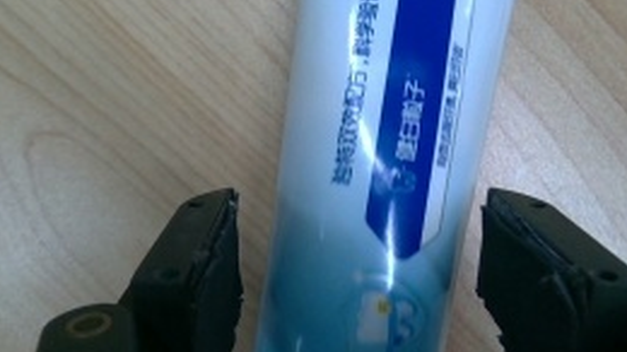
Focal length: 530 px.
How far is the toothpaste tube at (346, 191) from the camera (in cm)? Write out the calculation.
True size ≈ 3.2 cm
Edge pixels: (277, 183), (468, 207)
Size in the image = √((468 - 277)² + (207 - 183)²) = 193 px
Distance = focal length · true size / size in the image = 530 · 3.2 / 193 = 8.8 cm
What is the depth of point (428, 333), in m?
0.08
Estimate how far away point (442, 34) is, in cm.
9.7
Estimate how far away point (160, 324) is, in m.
0.07
